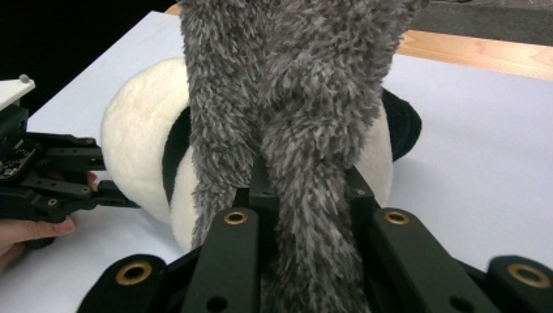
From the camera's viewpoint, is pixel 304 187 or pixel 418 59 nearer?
pixel 304 187

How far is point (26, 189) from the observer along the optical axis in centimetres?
20.8

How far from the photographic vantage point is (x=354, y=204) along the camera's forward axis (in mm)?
78

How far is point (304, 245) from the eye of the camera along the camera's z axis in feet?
0.242

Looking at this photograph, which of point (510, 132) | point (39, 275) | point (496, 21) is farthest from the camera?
point (496, 21)

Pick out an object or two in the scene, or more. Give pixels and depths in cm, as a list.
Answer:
- panda (137,150): 17.2 cm
- grey cloth (307,163): 7.9 cm

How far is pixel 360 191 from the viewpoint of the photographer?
0.080 m

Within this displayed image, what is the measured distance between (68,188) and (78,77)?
1.076 ft

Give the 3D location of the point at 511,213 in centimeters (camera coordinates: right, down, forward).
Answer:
(16.8, 4.0, 19.9)

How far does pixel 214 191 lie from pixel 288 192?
3.9 cm

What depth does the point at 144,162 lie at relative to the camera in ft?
0.562

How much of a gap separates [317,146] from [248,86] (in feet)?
0.109

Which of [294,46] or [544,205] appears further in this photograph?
[544,205]

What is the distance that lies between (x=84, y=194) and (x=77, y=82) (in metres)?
0.324

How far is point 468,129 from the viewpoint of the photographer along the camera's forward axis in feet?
0.788

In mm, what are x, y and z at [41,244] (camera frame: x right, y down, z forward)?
(-238, 89, 285)

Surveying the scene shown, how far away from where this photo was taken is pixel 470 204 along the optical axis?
209 mm

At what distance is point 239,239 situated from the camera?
65mm
